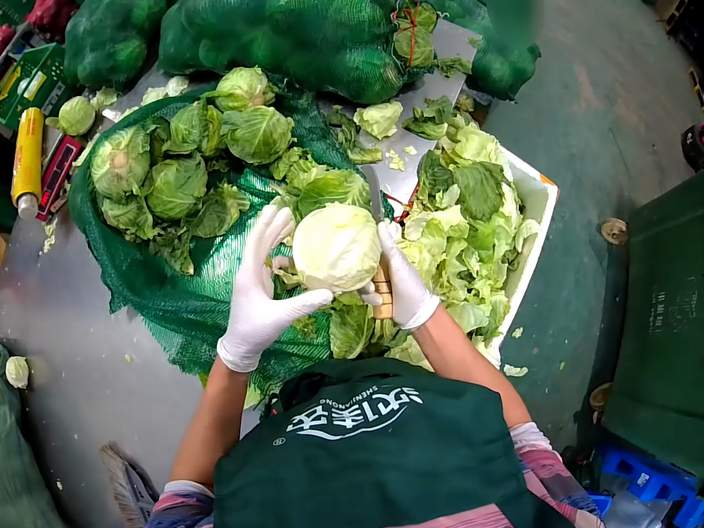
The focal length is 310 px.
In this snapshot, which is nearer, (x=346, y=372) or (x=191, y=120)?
(x=346, y=372)

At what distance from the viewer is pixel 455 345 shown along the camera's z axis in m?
0.361

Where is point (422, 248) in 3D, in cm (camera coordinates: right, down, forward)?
(13.7, -3.0, 60.3)

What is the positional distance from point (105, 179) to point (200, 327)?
343 mm

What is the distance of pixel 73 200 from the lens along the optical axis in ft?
1.710

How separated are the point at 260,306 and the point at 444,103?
62.7cm

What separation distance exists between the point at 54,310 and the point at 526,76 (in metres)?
1.859

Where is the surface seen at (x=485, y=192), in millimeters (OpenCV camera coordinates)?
(315, -161, 669)

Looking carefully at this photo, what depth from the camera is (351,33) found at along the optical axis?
47.8cm

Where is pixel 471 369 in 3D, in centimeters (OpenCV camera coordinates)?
(15.1, 12.9, 35.3)

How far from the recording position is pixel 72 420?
0.558m

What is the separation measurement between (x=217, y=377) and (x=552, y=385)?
5.448 feet

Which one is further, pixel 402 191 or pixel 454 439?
pixel 402 191

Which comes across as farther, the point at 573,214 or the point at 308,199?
the point at 573,214

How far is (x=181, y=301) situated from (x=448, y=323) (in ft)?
1.339

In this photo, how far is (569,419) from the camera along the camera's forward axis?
4.255ft

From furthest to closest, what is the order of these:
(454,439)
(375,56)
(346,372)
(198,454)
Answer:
1. (375,56)
2. (346,372)
3. (198,454)
4. (454,439)

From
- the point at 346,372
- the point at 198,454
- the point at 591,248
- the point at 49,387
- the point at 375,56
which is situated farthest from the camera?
the point at 591,248

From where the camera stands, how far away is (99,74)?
62.6 cm

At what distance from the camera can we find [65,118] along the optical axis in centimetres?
60.0

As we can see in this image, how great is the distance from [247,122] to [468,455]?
2.013 ft

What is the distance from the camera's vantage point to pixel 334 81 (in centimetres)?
56.2

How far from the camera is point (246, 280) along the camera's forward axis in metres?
0.308
